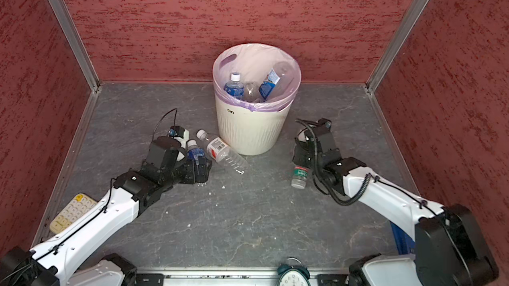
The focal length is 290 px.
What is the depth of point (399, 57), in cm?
109.5
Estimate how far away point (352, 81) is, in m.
1.267
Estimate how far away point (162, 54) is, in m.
1.160
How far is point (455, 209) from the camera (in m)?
0.457
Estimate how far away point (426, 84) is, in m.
0.951
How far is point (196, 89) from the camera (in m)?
1.224
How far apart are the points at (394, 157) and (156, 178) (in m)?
0.863
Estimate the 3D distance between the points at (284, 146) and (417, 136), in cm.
44.7
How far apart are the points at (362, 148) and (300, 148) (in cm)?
36.8
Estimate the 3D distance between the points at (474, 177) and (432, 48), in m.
0.407
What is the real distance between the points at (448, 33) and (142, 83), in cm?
108.6
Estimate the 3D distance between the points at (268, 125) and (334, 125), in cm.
36.3
